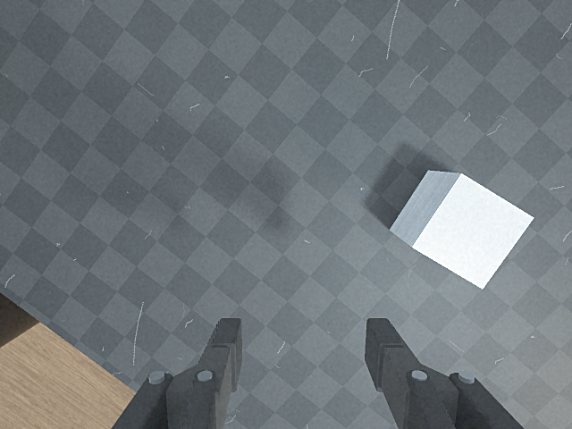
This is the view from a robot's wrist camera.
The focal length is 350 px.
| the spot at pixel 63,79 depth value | 23.6 centimetres |
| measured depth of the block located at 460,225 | 19.7 centimetres |
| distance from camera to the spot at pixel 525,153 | 23.7 centimetres |
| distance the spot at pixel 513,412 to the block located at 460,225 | 17.8 centimetres |
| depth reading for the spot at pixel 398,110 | 23.4 centimetres |
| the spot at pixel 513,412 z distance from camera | 26.7 centimetres |
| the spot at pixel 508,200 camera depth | 24.2 centimetres |
